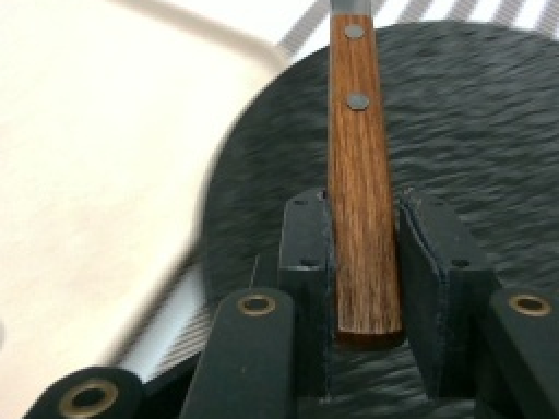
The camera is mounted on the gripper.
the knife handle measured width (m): 0.013
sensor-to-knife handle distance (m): 0.086
